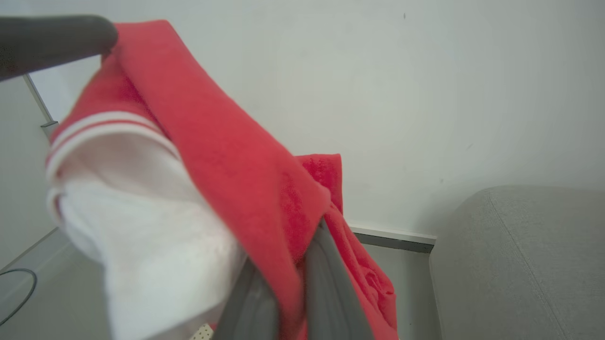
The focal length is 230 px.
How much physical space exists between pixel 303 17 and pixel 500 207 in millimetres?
470

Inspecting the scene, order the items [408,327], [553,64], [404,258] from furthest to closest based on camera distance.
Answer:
[404,258]
[408,327]
[553,64]

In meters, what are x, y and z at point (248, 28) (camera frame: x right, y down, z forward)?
(-0.108, -0.293, 0.469)

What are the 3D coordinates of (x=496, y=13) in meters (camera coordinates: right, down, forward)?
(0.320, -0.256, 0.357)

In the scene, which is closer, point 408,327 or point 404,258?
point 408,327

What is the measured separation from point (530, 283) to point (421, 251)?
0.404 meters

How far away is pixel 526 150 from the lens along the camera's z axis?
0.447 meters

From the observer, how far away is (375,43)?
1.398 ft

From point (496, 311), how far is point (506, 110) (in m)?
0.362

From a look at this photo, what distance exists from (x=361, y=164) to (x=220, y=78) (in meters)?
0.394

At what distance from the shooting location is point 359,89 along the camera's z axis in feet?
1.556

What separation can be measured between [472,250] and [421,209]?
0.249 m

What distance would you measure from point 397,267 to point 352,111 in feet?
1.395

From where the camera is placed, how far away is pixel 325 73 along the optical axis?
47.6 centimetres

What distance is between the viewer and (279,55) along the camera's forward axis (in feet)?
1.578

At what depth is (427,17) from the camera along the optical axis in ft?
1.268

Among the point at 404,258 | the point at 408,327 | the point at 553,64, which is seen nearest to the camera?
the point at 553,64

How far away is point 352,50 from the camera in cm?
44.1

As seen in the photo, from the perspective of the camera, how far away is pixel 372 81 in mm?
461

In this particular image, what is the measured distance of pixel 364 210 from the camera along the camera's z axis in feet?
2.053

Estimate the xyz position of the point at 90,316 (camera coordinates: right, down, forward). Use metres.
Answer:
(-0.515, 0.359, 0.533)
